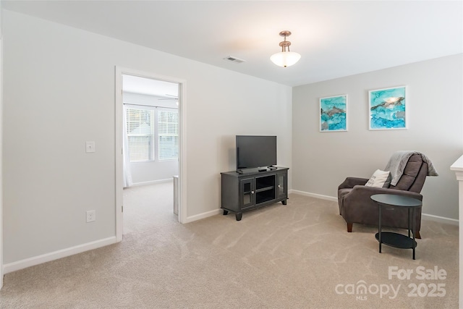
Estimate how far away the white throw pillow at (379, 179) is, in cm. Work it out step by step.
Endpoints: (366, 182), (390, 182)
Physical size ~ 33.8 cm
Size in the image = 390 - 366 = 24 px
Focal length ~ 240 px
Distance from the camera = focal length * physical size / size in the image = 240 * 33.8 / 24 = 338.0 cm
